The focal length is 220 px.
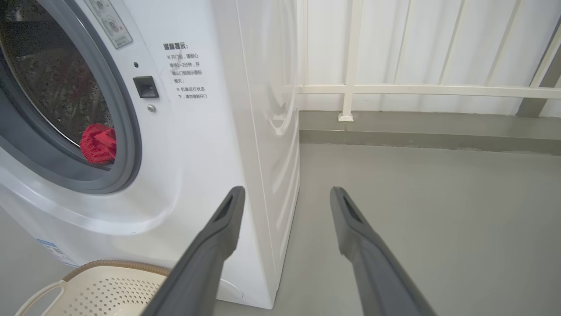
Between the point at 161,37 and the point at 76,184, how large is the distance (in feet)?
1.11

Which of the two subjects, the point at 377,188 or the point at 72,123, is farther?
the point at 377,188

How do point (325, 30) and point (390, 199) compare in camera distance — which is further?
point (325, 30)

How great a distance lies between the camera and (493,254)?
532mm

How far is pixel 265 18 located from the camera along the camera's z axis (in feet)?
0.89

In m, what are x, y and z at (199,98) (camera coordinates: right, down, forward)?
(-0.074, -0.072, 0.199)

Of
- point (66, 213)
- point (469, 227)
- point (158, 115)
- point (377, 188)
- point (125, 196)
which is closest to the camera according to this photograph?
point (158, 115)

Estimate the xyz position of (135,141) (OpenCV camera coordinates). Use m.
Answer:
(-0.183, -0.044, 0.271)

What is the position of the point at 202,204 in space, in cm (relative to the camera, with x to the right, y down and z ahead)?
(-10.2, 3.8, 28.6)

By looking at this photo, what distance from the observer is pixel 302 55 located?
1065 mm

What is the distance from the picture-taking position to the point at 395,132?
99.1 centimetres

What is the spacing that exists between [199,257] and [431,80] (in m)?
1.31

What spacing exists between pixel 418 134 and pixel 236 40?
1.02m

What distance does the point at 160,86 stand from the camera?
0.22m

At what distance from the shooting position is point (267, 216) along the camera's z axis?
0.35 m

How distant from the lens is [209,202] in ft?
0.92

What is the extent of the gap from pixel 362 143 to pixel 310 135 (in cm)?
25.4

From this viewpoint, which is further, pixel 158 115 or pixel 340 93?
pixel 340 93

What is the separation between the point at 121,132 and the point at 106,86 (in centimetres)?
5.7

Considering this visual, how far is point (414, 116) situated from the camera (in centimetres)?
111.1

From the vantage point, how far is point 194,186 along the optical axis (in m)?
0.27

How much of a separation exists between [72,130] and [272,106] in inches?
15.62

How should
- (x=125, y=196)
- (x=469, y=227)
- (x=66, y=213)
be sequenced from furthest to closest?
(x=469, y=227) > (x=66, y=213) > (x=125, y=196)
